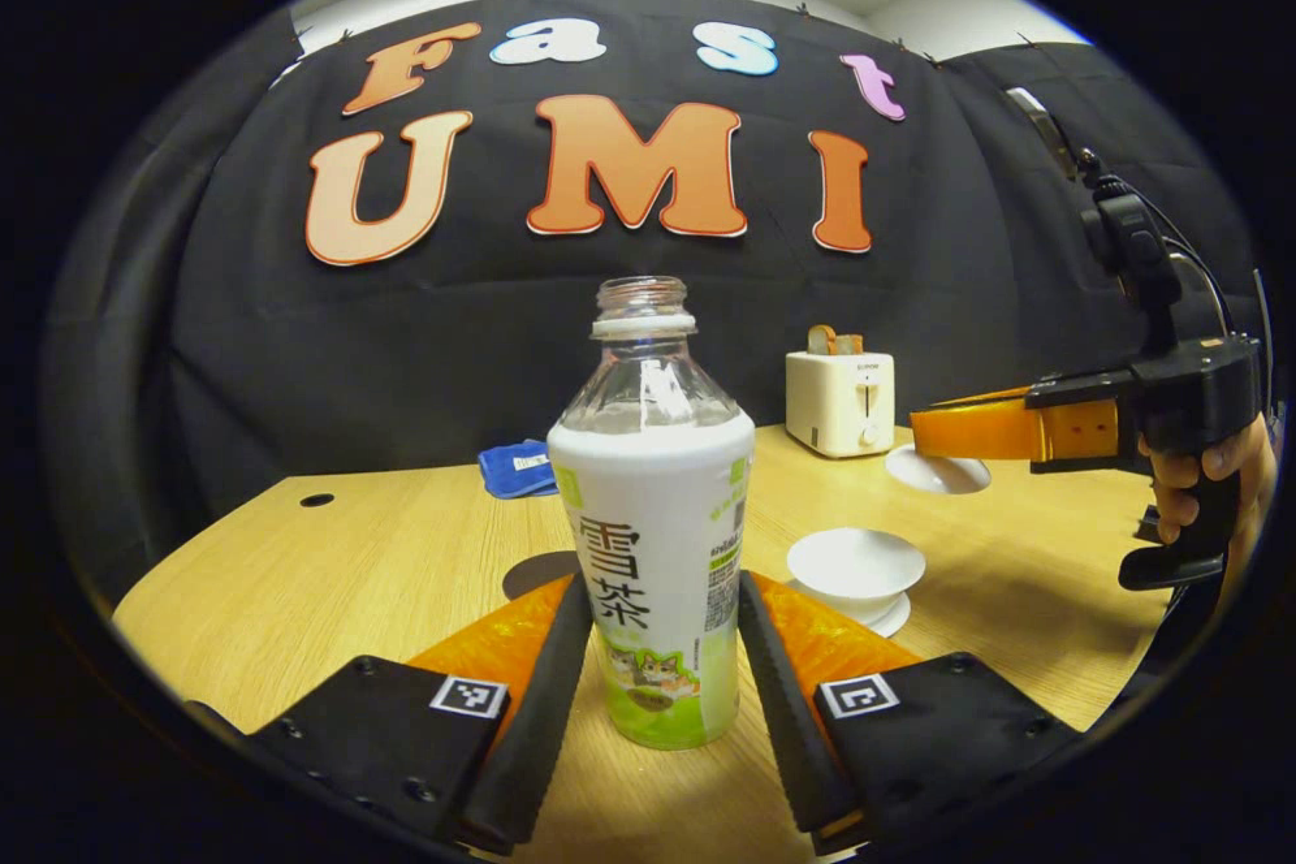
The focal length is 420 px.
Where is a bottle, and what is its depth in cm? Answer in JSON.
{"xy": [651, 436], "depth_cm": 9.1}
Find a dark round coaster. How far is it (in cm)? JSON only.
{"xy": [547, 566], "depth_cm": 29.6}
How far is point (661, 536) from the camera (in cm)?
9.5
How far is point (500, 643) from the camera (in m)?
0.09
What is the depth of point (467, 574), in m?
0.28
